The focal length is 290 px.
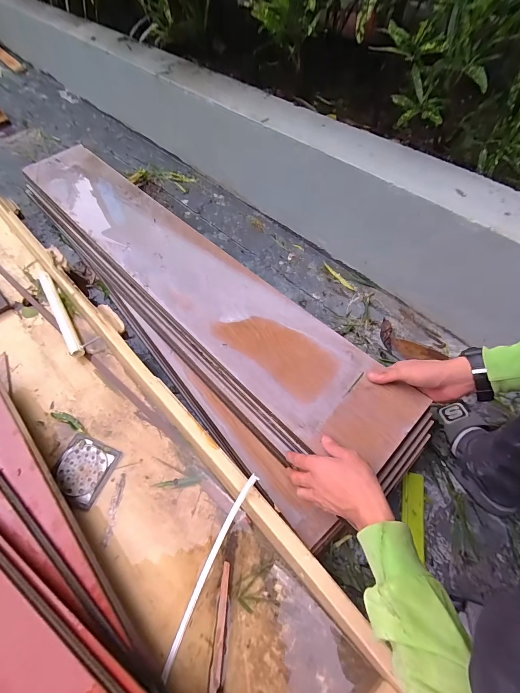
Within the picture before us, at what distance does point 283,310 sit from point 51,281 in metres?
0.572

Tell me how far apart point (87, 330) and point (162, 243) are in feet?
0.867

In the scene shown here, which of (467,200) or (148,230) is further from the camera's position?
(148,230)

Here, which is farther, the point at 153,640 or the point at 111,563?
the point at 111,563

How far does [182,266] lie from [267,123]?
0.415 metres

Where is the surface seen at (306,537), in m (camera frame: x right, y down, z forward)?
(0.072, 0.293, 0.453)

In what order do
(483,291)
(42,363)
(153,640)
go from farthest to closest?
(42,363)
(483,291)
(153,640)

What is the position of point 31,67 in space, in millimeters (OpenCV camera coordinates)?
(-1257, -1539, 1625)

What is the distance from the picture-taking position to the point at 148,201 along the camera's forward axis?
788 millimetres

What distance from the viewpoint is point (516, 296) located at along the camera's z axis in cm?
52.9

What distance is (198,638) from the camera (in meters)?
0.405

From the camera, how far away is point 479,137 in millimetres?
561

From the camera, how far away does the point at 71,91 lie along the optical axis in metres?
1.435

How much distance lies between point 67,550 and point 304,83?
1326 millimetres

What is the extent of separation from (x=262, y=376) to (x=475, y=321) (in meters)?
0.461

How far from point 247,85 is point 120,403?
903mm

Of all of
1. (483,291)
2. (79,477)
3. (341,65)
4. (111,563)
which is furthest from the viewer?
(341,65)

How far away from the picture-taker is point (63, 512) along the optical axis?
443mm

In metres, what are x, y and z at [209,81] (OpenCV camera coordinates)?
(-0.150, -0.784, 0.872)

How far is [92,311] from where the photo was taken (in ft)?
1.915

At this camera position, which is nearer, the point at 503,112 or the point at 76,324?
the point at 503,112

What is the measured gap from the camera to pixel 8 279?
0.734 m

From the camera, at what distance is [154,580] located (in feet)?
1.425
